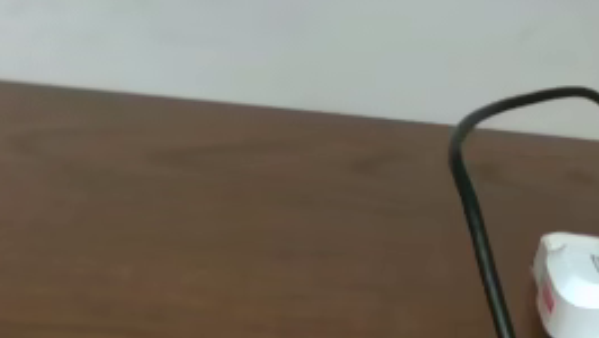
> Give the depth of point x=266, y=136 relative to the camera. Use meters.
0.569 m
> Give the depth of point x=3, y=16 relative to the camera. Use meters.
0.610 m
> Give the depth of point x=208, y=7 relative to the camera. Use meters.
0.593 m
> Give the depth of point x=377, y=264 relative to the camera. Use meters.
0.417 m
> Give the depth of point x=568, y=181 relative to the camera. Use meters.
0.516 m
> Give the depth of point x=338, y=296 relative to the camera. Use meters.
0.390 m
